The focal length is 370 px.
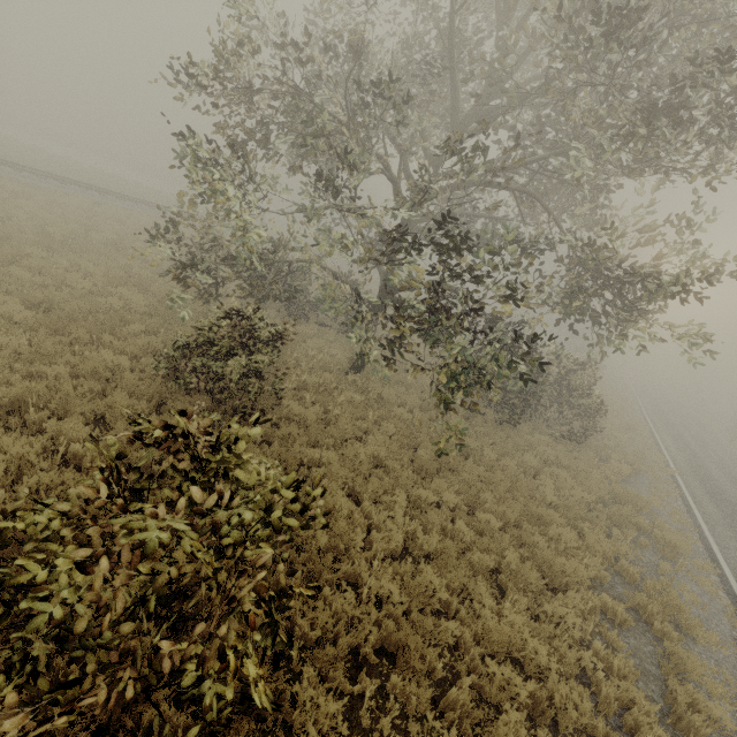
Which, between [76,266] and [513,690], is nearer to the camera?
[513,690]

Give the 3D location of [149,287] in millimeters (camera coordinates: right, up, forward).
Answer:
(-8493, 3143, 14266)

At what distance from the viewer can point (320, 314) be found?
19.5 metres

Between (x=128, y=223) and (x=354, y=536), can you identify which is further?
(x=128, y=223)

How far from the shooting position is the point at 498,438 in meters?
13.3

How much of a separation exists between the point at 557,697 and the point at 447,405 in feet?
15.0

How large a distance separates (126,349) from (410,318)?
7.33 metres

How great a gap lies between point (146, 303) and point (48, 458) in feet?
25.7

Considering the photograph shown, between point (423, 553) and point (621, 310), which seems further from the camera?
point (621, 310)

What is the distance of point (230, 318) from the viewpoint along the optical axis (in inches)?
310

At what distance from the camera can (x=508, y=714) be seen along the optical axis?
470 centimetres

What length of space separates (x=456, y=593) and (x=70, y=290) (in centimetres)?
1315

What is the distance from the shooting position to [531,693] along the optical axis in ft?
17.4

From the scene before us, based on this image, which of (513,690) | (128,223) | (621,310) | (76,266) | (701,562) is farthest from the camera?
(128,223)

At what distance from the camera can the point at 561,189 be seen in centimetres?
1182

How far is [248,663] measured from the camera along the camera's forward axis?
2.89 meters

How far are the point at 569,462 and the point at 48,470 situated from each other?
48.5 feet

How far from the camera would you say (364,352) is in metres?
8.45

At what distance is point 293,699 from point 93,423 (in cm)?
595

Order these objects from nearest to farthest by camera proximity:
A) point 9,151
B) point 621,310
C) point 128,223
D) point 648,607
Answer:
point 648,607 → point 621,310 → point 128,223 → point 9,151

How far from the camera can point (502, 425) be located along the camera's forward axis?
47.8 ft

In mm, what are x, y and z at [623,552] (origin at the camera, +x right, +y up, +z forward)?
(6473, -4661, 9352)
